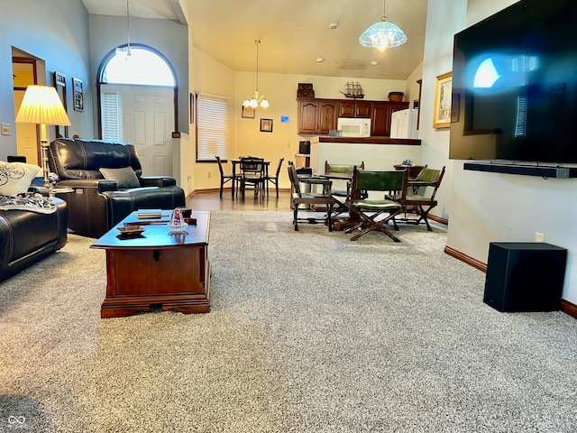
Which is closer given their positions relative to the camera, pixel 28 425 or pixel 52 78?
pixel 28 425

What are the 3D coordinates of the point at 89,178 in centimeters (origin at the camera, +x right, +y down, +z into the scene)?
(-224, -43, 449)

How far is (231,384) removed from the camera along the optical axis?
1586 mm

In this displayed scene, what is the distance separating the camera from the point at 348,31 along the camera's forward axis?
7.85 metres

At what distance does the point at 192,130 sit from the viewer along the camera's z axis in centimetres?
833

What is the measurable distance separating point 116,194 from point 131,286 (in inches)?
82.6

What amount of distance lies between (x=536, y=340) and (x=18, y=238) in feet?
10.7

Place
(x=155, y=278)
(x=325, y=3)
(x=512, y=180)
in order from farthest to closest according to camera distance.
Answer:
(x=325, y=3) → (x=512, y=180) → (x=155, y=278)

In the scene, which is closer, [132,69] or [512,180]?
[512,180]

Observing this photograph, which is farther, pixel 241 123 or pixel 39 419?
pixel 241 123

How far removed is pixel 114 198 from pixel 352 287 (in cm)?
260

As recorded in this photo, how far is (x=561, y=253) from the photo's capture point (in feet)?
7.97

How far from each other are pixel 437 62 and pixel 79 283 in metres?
5.45

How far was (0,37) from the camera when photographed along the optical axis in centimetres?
444

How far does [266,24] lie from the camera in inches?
297

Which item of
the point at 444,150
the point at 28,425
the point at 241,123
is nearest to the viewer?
the point at 28,425

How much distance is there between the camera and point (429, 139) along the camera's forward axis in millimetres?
6121

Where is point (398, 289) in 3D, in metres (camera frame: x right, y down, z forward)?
(0.77, 0.51, 2.81)

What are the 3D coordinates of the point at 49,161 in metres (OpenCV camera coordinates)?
(-2.63, -0.60, 4.38)

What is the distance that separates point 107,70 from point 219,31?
7.36ft

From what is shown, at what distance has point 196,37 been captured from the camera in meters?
7.93

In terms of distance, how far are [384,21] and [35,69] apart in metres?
4.68

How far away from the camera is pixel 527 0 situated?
104 inches
